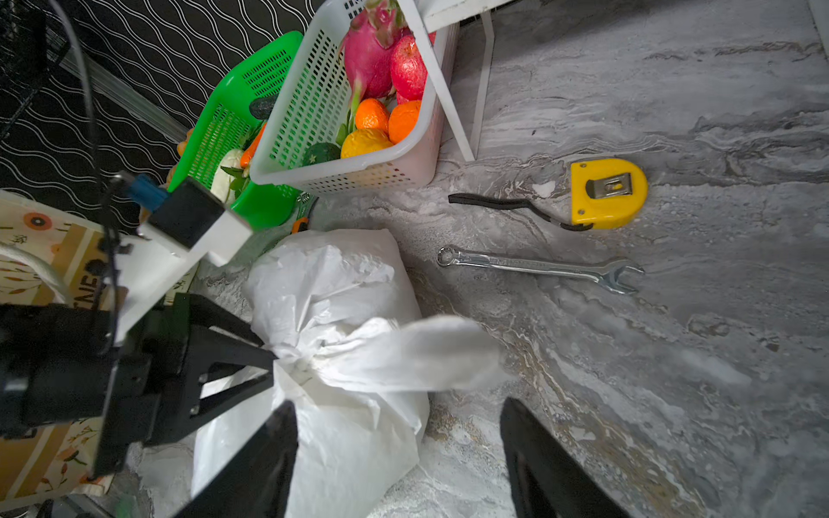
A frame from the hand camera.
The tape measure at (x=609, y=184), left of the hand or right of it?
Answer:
right
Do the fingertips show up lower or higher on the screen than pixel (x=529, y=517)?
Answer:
higher
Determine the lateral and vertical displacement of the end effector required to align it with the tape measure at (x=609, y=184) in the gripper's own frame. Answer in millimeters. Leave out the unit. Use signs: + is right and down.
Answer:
(181, -24)
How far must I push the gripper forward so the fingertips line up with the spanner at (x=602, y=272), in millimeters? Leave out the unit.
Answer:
147
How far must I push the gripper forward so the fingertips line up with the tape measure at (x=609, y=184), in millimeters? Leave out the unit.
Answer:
180
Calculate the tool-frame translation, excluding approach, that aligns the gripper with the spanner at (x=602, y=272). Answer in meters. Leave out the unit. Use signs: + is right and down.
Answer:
(0.174, 0.037)
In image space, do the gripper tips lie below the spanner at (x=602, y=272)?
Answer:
yes
